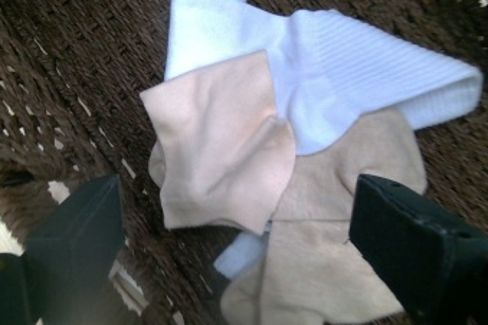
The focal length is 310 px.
<question>In a left-right flipped copy of this picture, which side would the white sock at pixel [349, 71] be on relative to the beige sock at pixel [225, 150], right or left? Return JSON.</question>
<answer>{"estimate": "left"}</answer>
<question>Looking at a see-through print of this image from behind, is the beige sock at pixel [225, 150] to the left or right of the white sock at pixel [349, 71]? Return JSON.</question>
<answer>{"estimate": "right"}</answer>
